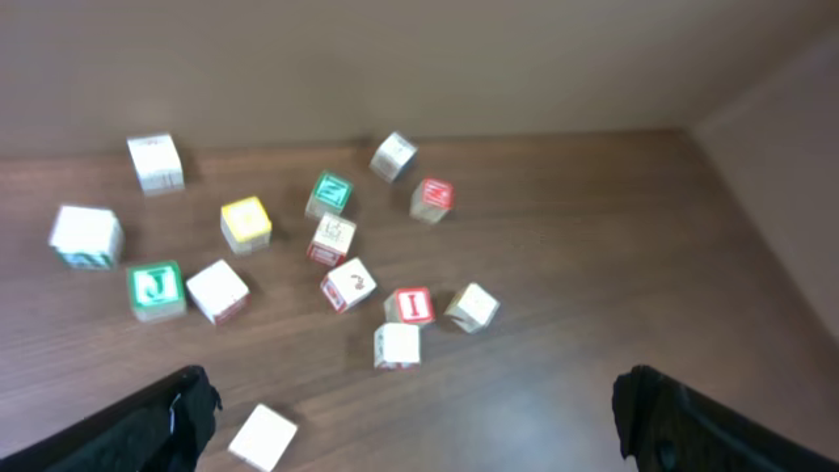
> If you read the image row by row starting at the bottom edge, which of the yellow cube seen at 245,223 or the pale cube seen at 473,307 comes up first?
the pale cube
> Which direction, right or left in the image, do you nudge the yellow cube seen at 245,223 to move it nearer the red-framed cube seen at 409,308?
right
> If the photo is flipped horizontally, on which side of the red-framed cube seen at 409,308 would the yellow cube seen at 245,223 appear: left or right?
right
